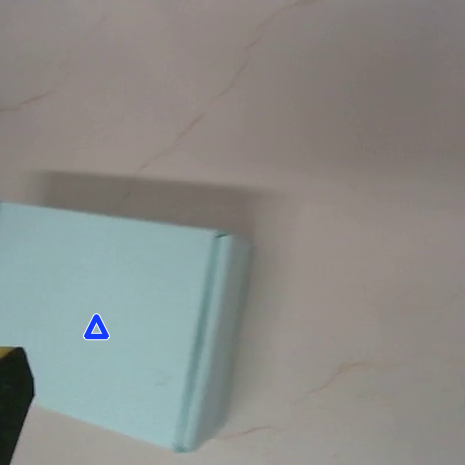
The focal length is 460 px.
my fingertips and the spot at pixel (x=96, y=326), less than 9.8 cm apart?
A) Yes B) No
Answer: B
